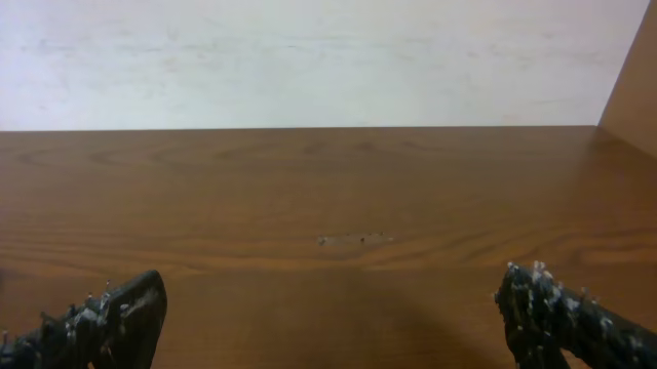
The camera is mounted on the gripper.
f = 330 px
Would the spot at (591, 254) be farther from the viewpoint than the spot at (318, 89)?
nope
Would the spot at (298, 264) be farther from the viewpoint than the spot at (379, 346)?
yep
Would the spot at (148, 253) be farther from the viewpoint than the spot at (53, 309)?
yep
